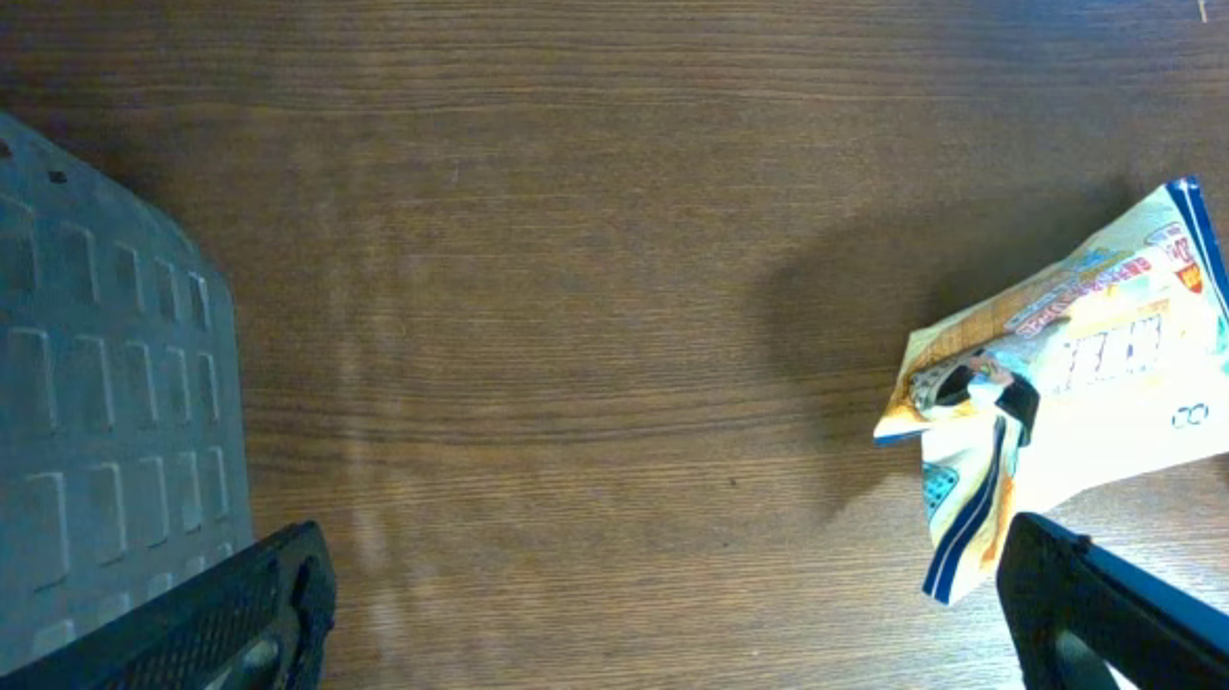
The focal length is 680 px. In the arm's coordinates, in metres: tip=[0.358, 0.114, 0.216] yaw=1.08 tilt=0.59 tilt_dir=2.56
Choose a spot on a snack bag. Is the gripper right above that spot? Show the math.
Snack bag: at (1087, 389)
Going straight down, the gripper lands at: (637, 451)
Error right in the image ≈ 0.198 m
Error up in the image ≈ 0.030 m
Image right, in the arm's axes = (cos(yaw), sin(yaw)) = (cos(1.08), sin(1.08)) = (0.471, 0.882)
Image up, in the arm's axes = (-sin(yaw), cos(yaw)) = (-0.882, 0.471)
Move = error right · image right + error up · image up = 0.198 · (0.471, 0.882) + 0.030 · (-0.882, 0.471) = (0.067, 0.189) m
Target = tip + move = (0.358, 0.114) + (0.067, 0.189) = (0.425, 0.303) m
Distance to move = √(0.067² + 0.189²) = 0.201 m
Lined up (within 0.02 m)? 0.201 ≥ 0.02, so no
